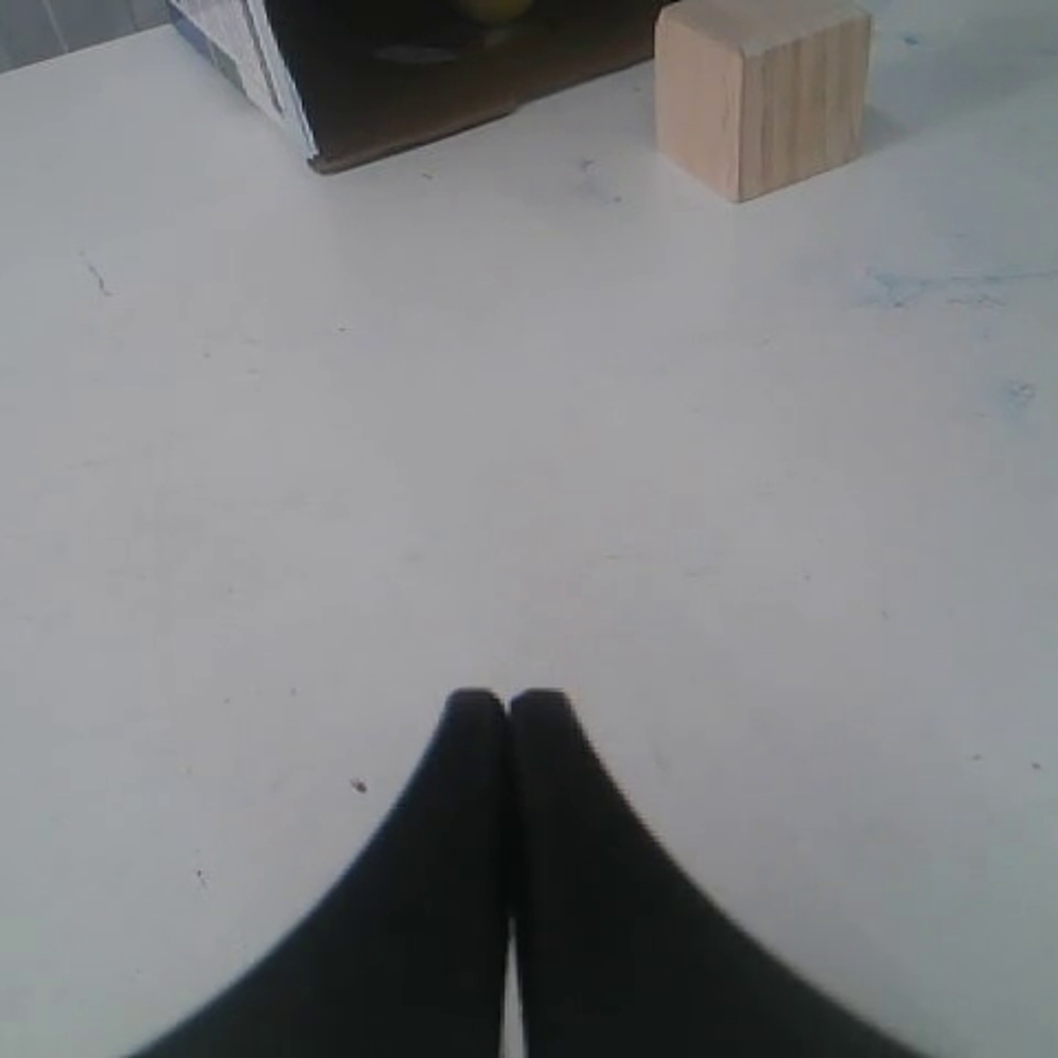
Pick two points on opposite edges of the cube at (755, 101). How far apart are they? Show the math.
True size ≈ 8.5 cm
Endpoints: (655, 101), (865, 101)
Size in pixels = 865 − 655 = 210 px
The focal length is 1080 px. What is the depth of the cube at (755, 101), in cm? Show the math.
Depth = focal length × true size ÷ size in pixels = 1080 × 8.5 ÷ 210 = 43.7 cm
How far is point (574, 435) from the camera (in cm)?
35.1
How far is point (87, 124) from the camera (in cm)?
57.3
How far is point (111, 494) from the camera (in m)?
0.35
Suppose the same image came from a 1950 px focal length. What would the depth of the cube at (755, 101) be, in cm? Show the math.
Depth = focal length × true size ÷ size in pixels = 1950 × 8.5 ÷ 210 = 78.9 cm
